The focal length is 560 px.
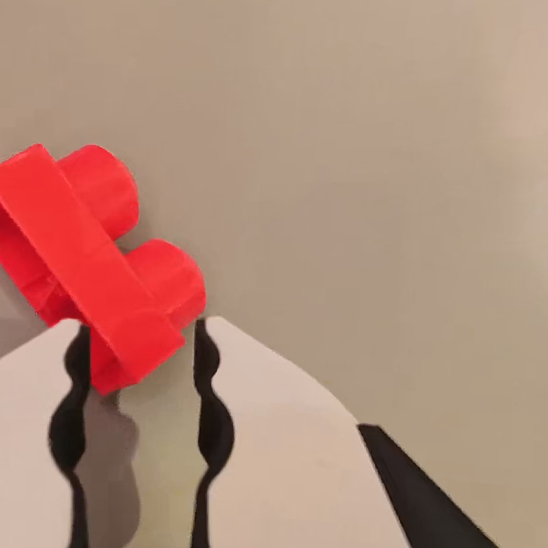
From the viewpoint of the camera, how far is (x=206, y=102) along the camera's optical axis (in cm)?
20.2

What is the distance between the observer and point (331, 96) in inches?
8.92

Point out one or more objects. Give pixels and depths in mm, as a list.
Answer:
- two-stud red block (91, 262): 137 mm

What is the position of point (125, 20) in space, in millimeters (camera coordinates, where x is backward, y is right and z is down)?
(-194, -51, -81)

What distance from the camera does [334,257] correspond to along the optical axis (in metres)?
0.212

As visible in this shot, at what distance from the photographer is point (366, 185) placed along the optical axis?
0.739 feet

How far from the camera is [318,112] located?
222mm

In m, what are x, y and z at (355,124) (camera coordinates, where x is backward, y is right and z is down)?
(-0.229, 0.025, -0.051)

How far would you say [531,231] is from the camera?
25.7cm

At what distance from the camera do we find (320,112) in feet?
0.731

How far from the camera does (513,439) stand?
0.758 ft
